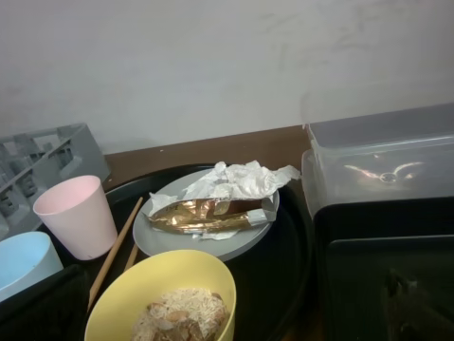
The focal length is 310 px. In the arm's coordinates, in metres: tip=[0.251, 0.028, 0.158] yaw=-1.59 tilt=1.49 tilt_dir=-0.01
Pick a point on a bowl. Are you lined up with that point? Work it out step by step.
Bowl: pixel (170, 274)
Spot straight below the gripper: below the picture
Gap right in the picture ≈ -0.091 m
Gap up in the picture ≈ 0.140 m
Picture right, in the arm's axes = (cos(yaw), sin(yaw)) = (cos(-1.59), sin(-1.59)) = (-0.019, -1.000)
Picture up, in the arm's axes = (-sin(yaw), cos(yaw)) = (1.000, -0.019)
Move = gap right × picture right + gap up × picture up = -0.091 × (-0.019, -1.000) + 0.140 × (1.000, -0.019) = (0.142, 0.088) m
Goal = tip + move = (0.251, 0.028) + (0.142, 0.088) = (0.393, 0.116) m
Distance to move = √(0.142² + 0.088²) = 0.167 m
Lined up (within 0.02 m)? 0.167 ≥ 0.02, so no
